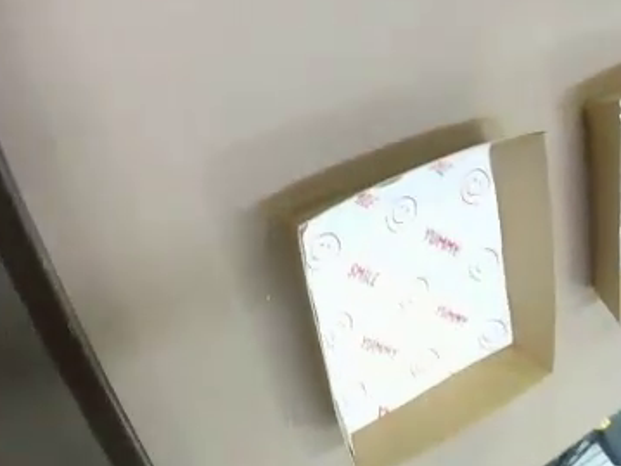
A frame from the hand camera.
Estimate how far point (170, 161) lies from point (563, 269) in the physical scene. 23.9 cm.
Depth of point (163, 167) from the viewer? 23.4 cm.
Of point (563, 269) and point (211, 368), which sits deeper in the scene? Point (563, 269).
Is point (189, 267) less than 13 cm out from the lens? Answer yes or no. No.
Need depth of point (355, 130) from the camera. 26.5 cm.
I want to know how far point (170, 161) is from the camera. 23.4 cm.
